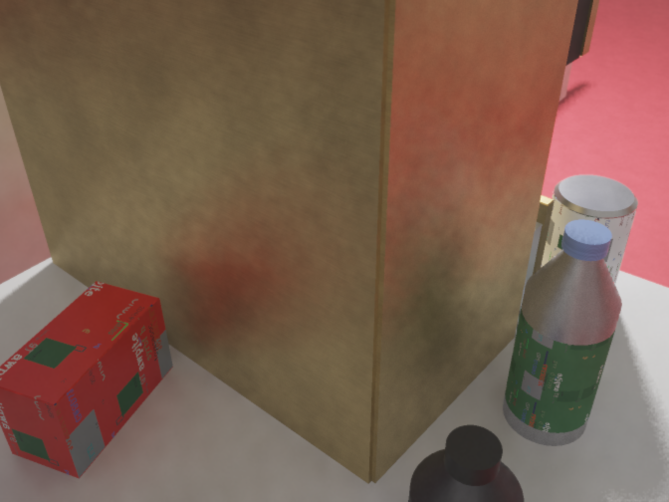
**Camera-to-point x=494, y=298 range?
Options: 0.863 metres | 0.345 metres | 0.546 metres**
0.546 metres

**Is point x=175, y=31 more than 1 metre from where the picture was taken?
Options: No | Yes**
No

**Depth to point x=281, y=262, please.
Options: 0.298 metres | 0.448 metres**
0.448 metres

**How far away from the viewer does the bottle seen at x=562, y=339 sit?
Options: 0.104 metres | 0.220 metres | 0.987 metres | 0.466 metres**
0.466 metres

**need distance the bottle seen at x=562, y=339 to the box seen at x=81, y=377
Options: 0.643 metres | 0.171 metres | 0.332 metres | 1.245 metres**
0.332 metres

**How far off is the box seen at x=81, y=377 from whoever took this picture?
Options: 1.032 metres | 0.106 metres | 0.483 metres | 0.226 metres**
0.483 metres

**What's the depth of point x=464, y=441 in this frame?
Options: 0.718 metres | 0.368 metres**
0.368 metres

